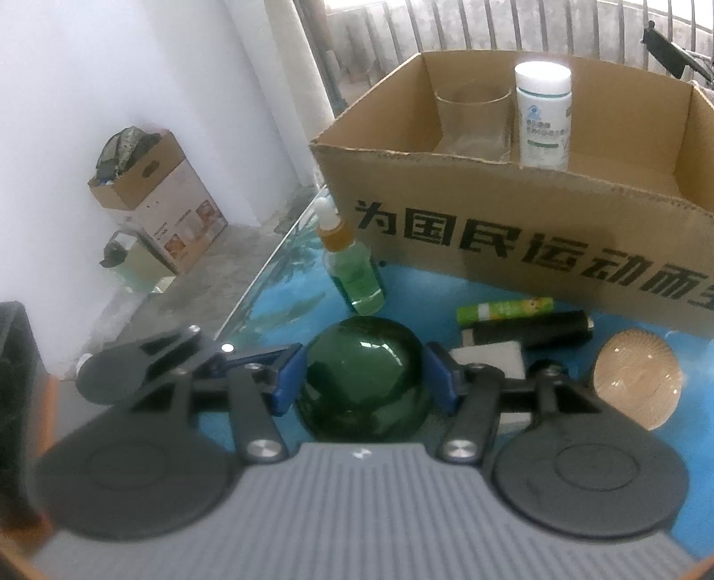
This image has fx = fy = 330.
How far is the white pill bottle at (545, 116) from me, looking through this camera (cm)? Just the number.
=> 24.2
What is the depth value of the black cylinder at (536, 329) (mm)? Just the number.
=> 182
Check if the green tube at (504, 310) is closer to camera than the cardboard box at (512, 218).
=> no
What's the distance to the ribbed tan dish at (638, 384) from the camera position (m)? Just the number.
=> 0.119
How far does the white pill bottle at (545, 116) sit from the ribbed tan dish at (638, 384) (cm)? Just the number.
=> 23.3
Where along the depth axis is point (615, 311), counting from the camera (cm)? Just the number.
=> 18.1
